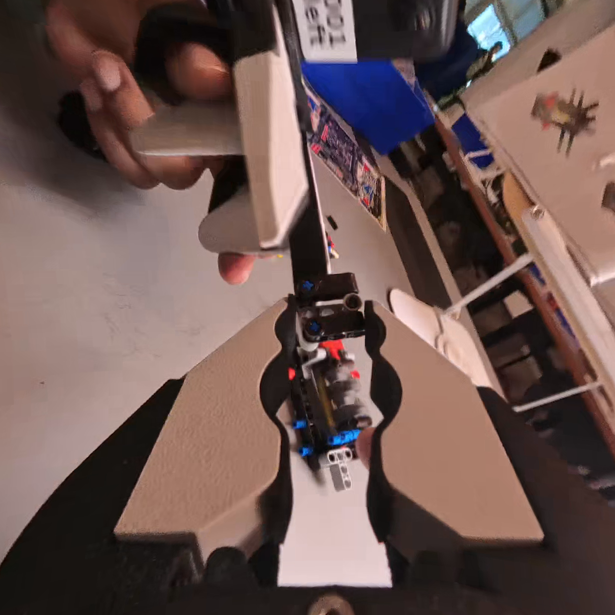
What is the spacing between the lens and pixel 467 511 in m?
0.06

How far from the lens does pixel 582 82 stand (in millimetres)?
422

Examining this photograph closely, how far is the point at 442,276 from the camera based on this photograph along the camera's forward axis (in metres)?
0.65

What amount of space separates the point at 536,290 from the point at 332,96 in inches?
53.01

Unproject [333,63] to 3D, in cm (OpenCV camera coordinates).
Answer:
(3.8, -32.7, 57.1)

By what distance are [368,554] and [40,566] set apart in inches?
8.61

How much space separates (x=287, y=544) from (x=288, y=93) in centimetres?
19.8

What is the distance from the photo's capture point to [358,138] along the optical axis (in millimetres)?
665

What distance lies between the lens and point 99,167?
0.24m

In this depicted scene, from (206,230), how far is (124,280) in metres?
0.05

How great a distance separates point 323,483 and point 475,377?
346 millimetres

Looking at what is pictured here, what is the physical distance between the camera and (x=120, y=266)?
213 millimetres

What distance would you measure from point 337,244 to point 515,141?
0.22 meters

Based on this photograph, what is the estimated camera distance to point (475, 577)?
0.06 m

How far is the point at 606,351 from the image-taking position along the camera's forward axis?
1.084 ft

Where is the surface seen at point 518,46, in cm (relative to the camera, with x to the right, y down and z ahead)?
(235.9, -287.5, 455.2)

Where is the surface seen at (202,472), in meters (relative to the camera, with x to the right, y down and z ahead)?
(-0.019, 0.030, 0.072)

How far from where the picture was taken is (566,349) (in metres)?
1.47
